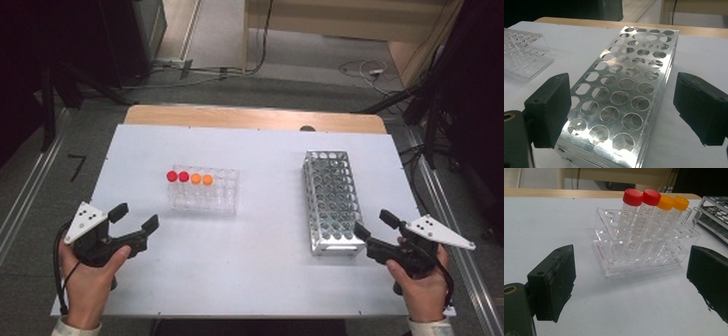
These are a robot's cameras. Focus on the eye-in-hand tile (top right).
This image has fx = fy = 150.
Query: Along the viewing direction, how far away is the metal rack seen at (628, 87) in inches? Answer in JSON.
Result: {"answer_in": 7.0}
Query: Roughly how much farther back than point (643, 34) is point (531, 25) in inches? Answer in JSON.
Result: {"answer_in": 11.9}
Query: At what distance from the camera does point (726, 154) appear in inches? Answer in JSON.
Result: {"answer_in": 7.3}
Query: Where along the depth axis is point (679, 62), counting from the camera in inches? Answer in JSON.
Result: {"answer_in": 12.6}
